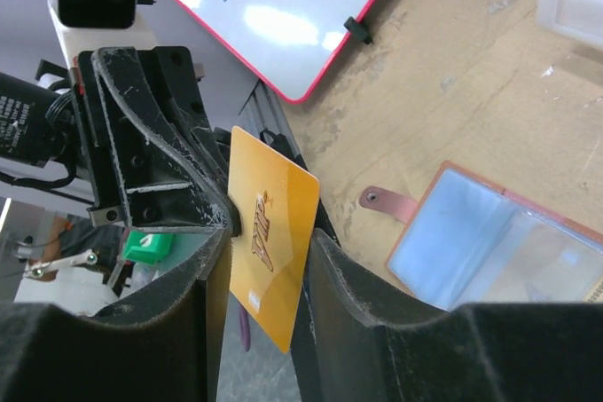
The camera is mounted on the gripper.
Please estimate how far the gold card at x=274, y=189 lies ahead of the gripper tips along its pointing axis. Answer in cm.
0.8 centimetres.

